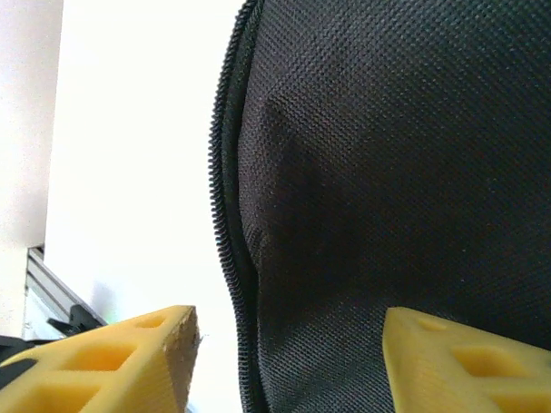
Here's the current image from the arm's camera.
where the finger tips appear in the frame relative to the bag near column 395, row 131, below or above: below
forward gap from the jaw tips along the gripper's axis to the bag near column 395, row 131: 1.0 cm
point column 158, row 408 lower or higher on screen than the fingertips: lower
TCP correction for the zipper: left by 1.2 cm, then down by 2.5 cm
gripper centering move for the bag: right by 2.3 cm, then up by 4.9 cm
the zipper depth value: 10.6 cm
